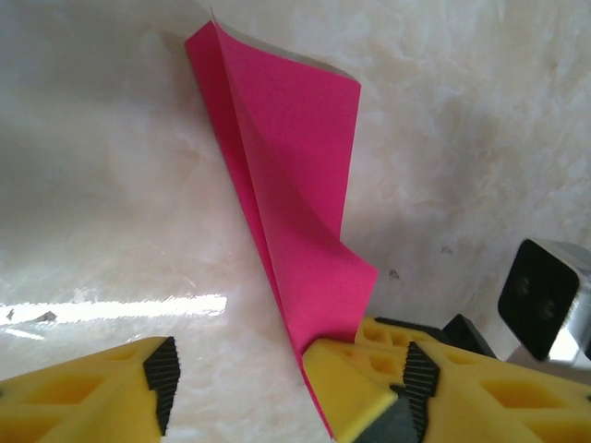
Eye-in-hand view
Query: Vertically, in the gripper's view, how far is the pink paper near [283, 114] from the jaws' center line? (Unit: millimeters)
Result: 47 mm up.
